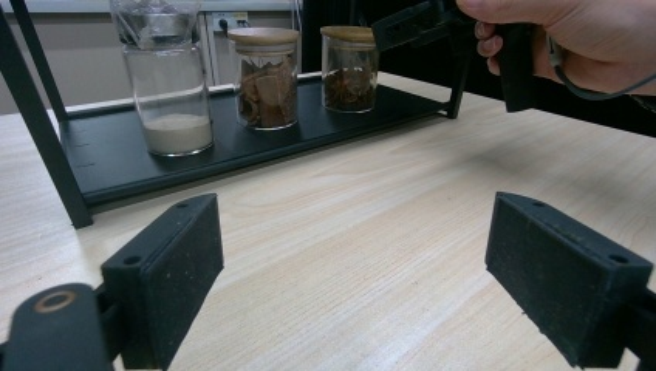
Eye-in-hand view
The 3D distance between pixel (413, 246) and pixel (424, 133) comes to 197 mm.
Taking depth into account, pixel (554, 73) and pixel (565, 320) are 257 mm apart.
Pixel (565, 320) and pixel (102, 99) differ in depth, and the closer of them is pixel (565, 320).
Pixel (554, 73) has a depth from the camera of 259 mm.
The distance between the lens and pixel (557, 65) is 245 mm.
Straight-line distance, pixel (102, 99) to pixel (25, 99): 1513 mm.
